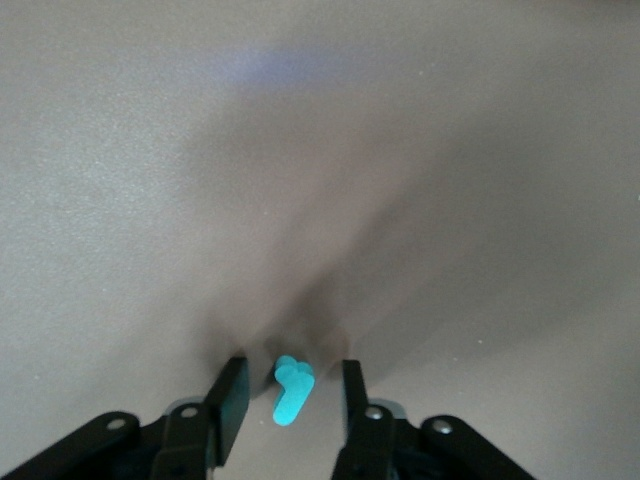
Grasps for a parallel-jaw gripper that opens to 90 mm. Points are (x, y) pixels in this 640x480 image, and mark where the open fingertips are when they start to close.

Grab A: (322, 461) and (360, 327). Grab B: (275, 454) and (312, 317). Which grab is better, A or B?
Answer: B

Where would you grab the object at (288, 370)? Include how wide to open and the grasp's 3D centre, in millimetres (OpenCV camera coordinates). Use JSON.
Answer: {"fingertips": [[246, 386], [338, 389]], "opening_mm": 38, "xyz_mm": [-12, 60, 157]}

